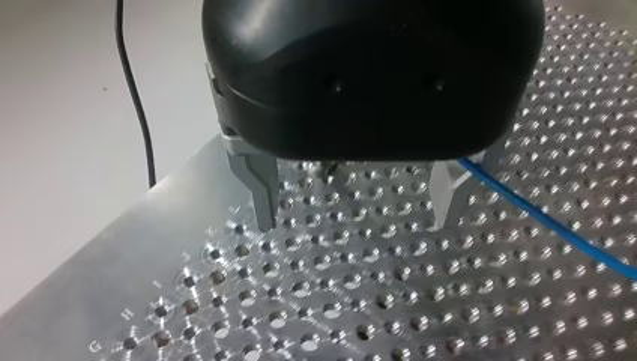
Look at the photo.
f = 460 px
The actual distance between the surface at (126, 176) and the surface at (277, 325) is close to 1038 mm.
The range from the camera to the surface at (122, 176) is 1150 mm.
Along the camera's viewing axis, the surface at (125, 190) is 1125 mm out.
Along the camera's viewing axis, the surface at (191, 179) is 283 mm out.
